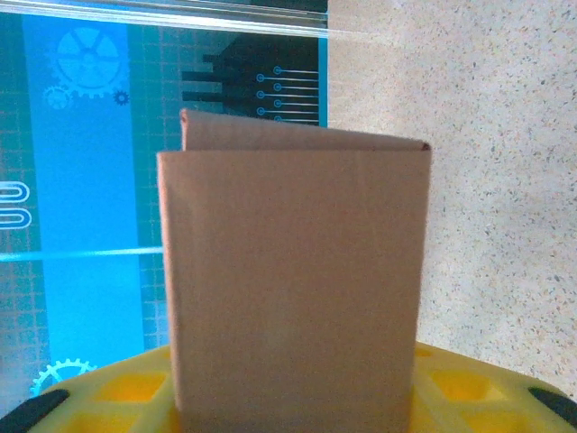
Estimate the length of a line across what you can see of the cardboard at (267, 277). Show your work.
Actual span ≈ 4.3 cm
Endpoints: (165, 269), (418, 290)
Apparent span = √((418 - 165)² + (290 - 269)²) = 254 px
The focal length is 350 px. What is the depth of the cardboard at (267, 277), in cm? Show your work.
Distance from the camera = focal length × actual span / apparent span = 350 × 4.3 / 254 = 5.9 cm
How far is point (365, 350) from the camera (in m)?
0.06
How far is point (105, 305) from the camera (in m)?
0.77
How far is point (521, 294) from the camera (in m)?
0.28
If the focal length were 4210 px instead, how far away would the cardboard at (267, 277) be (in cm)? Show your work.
Distance from the camera = focal length × actual span / apparent span = 4210 × 4.3 / 254 = 71.3 cm
